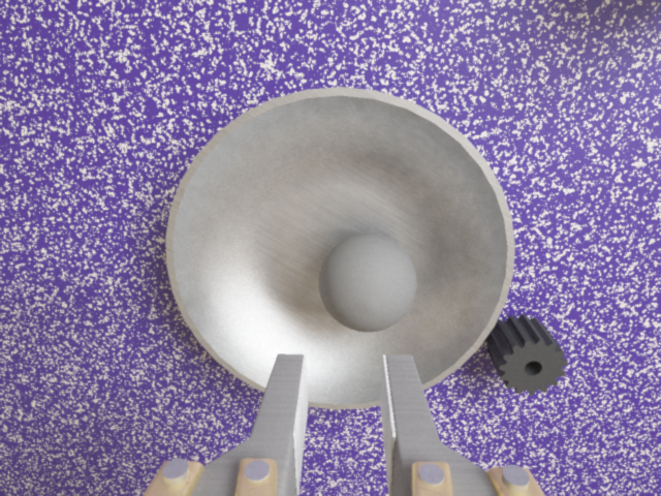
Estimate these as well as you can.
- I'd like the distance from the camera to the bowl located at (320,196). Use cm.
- 21.3 cm
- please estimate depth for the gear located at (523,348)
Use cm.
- 21.5 cm
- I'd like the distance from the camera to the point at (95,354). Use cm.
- 25.5 cm
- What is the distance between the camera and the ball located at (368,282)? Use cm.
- 18.3 cm
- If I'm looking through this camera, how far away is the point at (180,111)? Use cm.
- 20.5 cm
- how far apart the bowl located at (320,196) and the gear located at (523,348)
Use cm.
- 11.7 cm
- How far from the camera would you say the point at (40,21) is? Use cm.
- 19.4 cm
